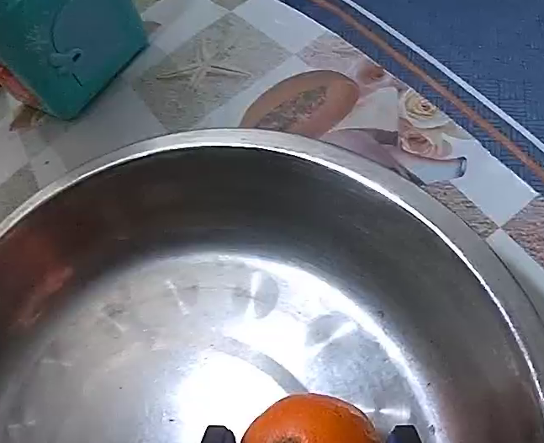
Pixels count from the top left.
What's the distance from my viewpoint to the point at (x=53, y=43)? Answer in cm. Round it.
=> 22 centimeters.
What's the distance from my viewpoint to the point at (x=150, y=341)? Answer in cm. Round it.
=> 18 centimeters.
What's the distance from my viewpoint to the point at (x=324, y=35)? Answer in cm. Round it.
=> 23 centimeters.
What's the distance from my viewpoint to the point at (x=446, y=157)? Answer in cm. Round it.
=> 18 centimeters.
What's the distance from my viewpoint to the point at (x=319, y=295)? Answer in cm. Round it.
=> 16 centimeters.
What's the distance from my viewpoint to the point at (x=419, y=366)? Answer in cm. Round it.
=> 14 centimeters.
